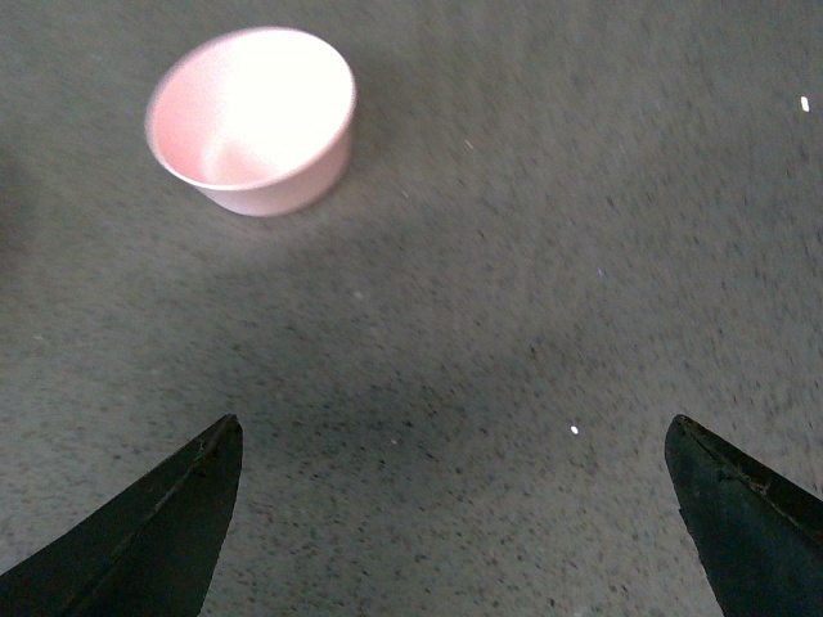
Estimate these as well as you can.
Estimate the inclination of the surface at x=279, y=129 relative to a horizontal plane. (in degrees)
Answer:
About 1 degree
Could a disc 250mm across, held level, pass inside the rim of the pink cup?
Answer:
No
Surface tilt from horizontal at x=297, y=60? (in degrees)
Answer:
About 67 degrees
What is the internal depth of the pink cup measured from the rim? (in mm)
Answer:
About 42mm
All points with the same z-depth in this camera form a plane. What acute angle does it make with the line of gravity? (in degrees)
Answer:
About 64 degrees
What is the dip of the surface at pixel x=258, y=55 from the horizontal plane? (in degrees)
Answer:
About 65 degrees
